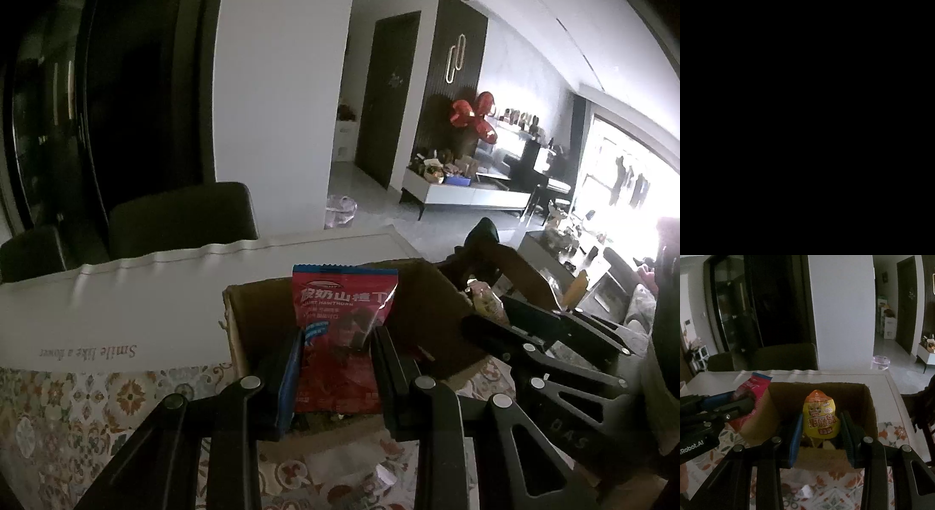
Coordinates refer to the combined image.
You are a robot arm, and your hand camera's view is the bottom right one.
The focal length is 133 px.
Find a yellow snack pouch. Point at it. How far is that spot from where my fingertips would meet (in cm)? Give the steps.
Where the fingertips would meet: pixel (823, 415), depth ≈ 12.9 cm
Yellow snack pouch: pixel (820, 416), depth ≈ 10.8 cm
Forward = object depth - fingertip depth = 10.8 - 12.9 = -2.1 cm
Right of the fingertips ≈ -0.3 cm
Down from the fingertips ≈ -0.5 cm
Total distance = √(forward² + right² + down²) = √((-2.1)² + (-0.3)² + (-0.5)²) = 2.2 cm
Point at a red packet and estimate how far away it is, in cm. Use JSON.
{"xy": [753, 385], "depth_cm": 14.1}
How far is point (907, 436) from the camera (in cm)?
28.9
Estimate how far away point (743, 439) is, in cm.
32.6
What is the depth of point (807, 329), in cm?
138.4
